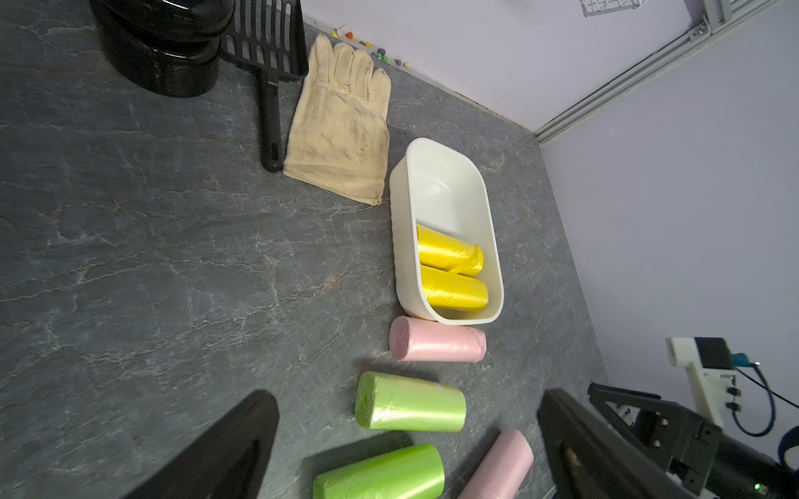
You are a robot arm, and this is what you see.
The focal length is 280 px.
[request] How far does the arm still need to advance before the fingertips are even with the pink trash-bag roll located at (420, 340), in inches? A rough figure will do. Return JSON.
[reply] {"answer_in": 7}
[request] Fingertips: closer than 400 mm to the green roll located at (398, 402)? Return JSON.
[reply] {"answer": true}
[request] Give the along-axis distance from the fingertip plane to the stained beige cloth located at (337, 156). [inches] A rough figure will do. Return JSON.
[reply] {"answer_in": 13}
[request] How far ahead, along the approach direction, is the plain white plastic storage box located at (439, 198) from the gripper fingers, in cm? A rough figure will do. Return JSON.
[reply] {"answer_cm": 40}
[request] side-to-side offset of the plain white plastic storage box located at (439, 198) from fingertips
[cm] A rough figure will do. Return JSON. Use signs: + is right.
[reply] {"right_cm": 6}
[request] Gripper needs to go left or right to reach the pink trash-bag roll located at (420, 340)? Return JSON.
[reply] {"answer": "right"}
